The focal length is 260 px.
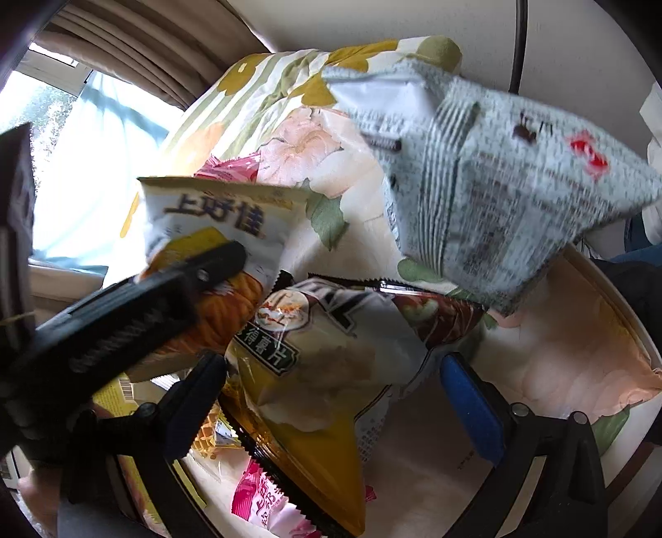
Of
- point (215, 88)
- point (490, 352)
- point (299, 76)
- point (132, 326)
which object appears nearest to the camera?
point (132, 326)

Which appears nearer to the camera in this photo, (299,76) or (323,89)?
(323,89)

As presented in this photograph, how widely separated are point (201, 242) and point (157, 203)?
37 millimetres

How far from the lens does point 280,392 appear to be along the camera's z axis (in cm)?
7.9

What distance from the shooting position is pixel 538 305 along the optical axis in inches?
4.60

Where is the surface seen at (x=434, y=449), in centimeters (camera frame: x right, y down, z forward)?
(7.1, 11.4, 13.4)

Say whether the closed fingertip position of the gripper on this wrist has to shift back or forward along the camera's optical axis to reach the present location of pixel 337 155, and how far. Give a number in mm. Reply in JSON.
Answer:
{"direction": "forward", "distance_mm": 71}

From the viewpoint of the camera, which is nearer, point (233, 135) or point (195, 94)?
point (233, 135)

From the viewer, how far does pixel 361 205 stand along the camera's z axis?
0.607 ft

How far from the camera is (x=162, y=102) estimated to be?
2.477 feet

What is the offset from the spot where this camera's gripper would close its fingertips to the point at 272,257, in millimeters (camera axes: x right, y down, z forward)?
(-33, -50, 9)

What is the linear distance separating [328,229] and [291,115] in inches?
6.16

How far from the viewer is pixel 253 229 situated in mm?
135

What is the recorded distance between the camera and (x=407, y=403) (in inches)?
5.84

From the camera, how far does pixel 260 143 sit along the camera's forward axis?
0.49 meters

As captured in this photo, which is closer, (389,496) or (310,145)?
(389,496)

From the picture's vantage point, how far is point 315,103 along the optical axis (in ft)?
1.26

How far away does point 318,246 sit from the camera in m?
0.20

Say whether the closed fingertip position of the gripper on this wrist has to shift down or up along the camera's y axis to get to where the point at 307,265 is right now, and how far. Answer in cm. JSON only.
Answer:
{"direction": "up", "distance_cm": 5.0}

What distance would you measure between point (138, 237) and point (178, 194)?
33.33 inches

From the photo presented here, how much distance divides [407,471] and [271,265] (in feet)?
0.56

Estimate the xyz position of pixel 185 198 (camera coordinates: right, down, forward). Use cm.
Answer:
(-8.0, -4.6, 11.8)

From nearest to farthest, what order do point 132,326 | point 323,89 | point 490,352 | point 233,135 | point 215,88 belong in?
point 132,326, point 490,352, point 323,89, point 233,135, point 215,88

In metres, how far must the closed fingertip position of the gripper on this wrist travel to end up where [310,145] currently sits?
0.19

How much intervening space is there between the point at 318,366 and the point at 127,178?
141.1 cm

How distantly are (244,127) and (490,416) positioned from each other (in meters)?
0.70

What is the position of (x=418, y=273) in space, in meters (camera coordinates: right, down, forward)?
(0.057, -0.005, 0.157)
